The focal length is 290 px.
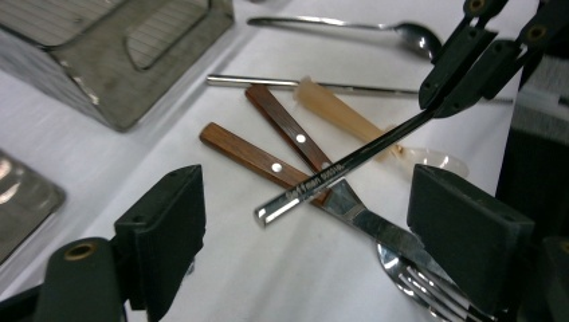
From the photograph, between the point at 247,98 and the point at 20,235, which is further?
the point at 247,98

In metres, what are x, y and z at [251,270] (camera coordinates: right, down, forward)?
(-0.019, 0.063, 0.168)

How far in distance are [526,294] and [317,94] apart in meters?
0.17

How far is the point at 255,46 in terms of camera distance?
10.16 inches

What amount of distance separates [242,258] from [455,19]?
0.953 ft

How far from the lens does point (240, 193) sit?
0.19 metres

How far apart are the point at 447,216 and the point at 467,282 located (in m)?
0.02

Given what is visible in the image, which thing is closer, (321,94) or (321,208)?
(321,208)

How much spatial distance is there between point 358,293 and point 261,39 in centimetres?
21.8

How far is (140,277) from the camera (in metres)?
0.07

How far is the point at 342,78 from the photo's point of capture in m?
0.24

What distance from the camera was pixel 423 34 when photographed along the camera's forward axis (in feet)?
0.82

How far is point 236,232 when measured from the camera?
0.585 ft

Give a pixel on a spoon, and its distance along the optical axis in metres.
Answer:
[408,32], 0.251 metres

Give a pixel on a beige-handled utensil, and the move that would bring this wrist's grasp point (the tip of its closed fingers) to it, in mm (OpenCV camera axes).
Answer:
(338, 110), offset (29, -43, 90)

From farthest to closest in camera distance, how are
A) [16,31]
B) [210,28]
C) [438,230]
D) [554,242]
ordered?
1. [210,28]
2. [16,31]
3. [438,230]
4. [554,242]

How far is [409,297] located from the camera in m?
0.16

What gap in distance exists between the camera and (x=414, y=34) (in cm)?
25.0

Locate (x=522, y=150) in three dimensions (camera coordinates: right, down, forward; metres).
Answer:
(0.186, -0.008, 0.225)
